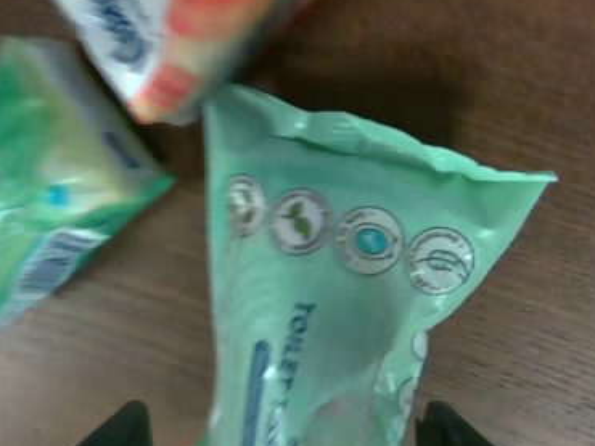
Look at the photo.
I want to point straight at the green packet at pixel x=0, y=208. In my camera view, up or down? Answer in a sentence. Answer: In image space, the end effector points at the green packet at pixel x=0, y=208 after moving up.
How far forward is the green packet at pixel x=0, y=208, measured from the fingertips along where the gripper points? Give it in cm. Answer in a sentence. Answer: The forward distance from the fingertips along the tool axis to the green packet at pixel x=0, y=208 is 4.7 centimetres.
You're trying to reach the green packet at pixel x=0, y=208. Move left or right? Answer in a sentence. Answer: To grasp the green packet at pixel x=0, y=208, the jaws have to slide left.
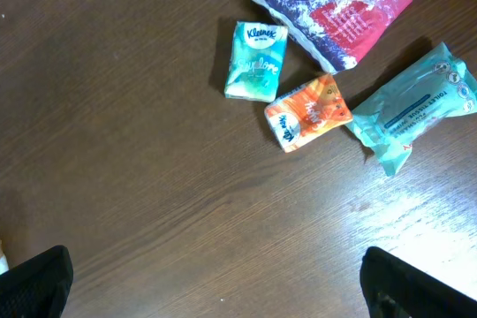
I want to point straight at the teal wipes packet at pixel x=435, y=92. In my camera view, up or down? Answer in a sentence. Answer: In image space, the end effector points at the teal wipes packet at pixel x=435, y=92 after moving up.
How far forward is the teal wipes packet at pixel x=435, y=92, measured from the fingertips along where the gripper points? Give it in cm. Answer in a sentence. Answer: The forward distance from the fingertips along the tool axis to the teal wipes packet at pixel x=435, y=92 is 20.2 centimetres.
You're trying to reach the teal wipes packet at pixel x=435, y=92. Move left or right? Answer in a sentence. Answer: To grasp the teal wipes packet at pixel x=435, y=92, the jaws have to slide right.
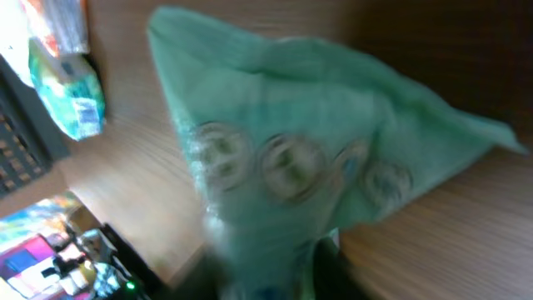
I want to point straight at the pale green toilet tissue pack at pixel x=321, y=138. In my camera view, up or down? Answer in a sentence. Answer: In image space, the end effector points at the pale green toilet tissue pack at pixel x=321, y=138 after moving up.
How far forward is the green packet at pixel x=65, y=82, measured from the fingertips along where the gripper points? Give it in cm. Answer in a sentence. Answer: The forward distance from the fingertips along the tool axis to the green packet at pixel x=65, y=82 is 12.1 centimetres.
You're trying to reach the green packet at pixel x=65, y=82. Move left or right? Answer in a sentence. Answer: To grasp the green packet at pixel x=65, y=82, the jaws have to slide left.
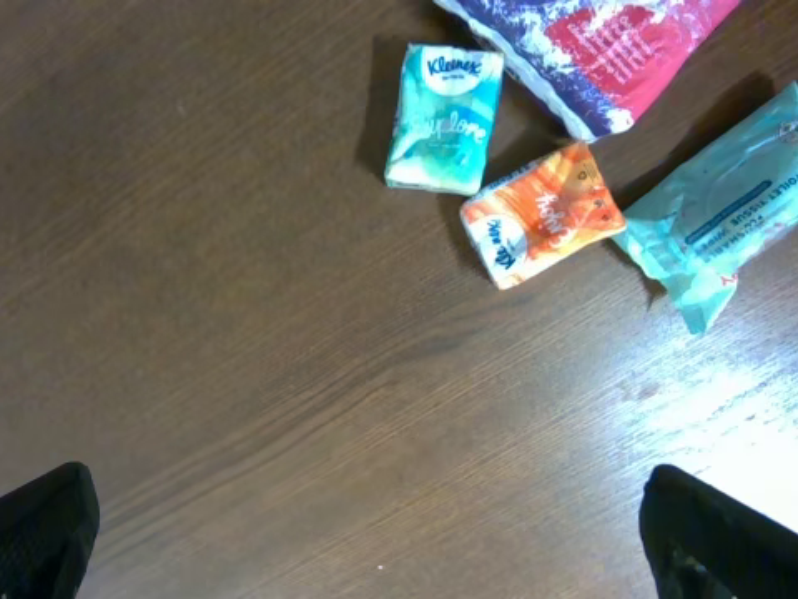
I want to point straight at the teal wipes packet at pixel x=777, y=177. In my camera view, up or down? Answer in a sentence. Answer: In image space, the end effector points at the teal wipes packet at pixel x=777, y=177 after moving up.
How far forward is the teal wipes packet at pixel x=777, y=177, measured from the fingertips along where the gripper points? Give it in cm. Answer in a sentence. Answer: The forward distance from the fingertips along the tool axis to the teal wipes packet at pixel x=777, y=177 is 20.2 centimetres.
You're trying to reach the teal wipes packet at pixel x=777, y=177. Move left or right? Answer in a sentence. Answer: To grasp the teal wipes packet at pixel x=777, y=177, the jaws have to slide right.
